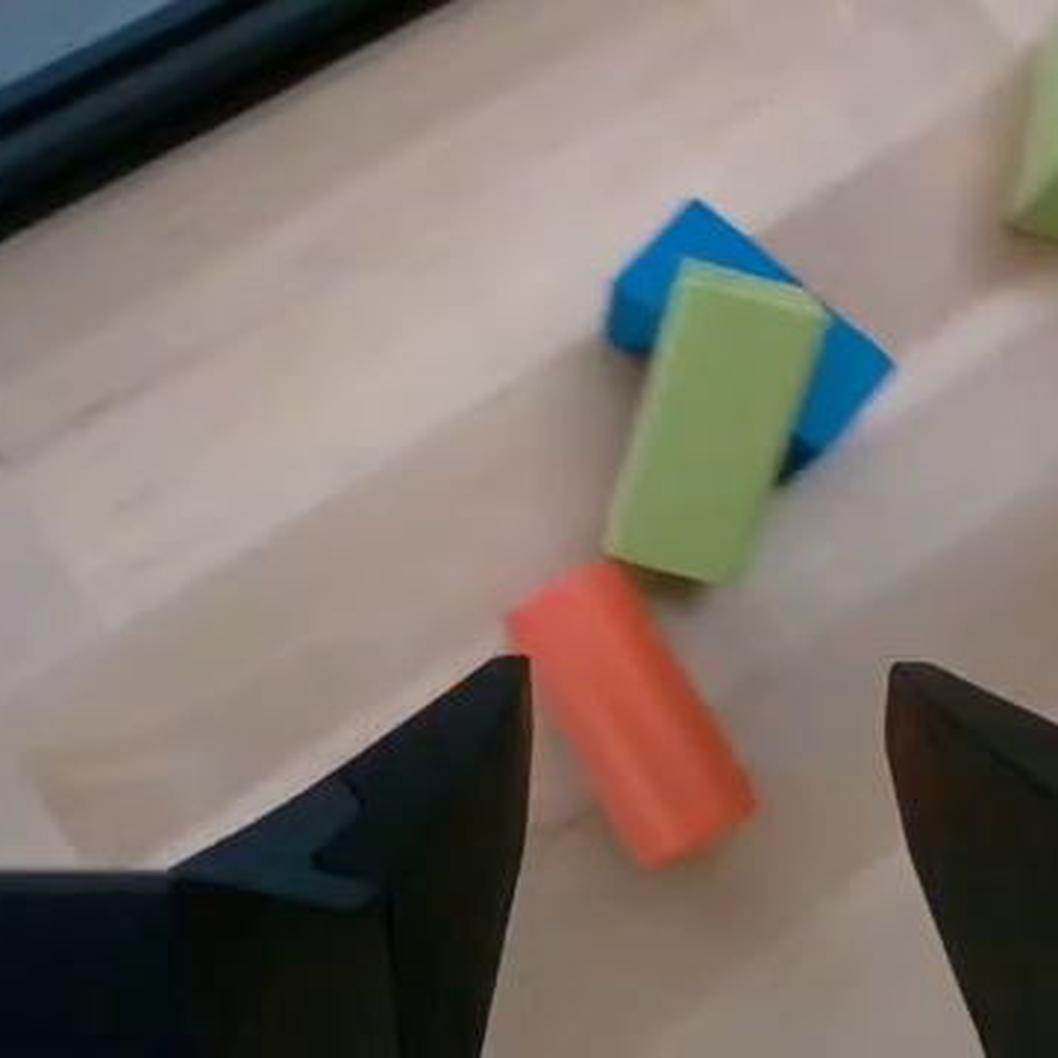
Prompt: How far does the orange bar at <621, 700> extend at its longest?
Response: Roughly 6.0 cm.

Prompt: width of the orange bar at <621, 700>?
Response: Roughly 2.7 cm.

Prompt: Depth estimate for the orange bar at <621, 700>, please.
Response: Roughly 19.3 cm.

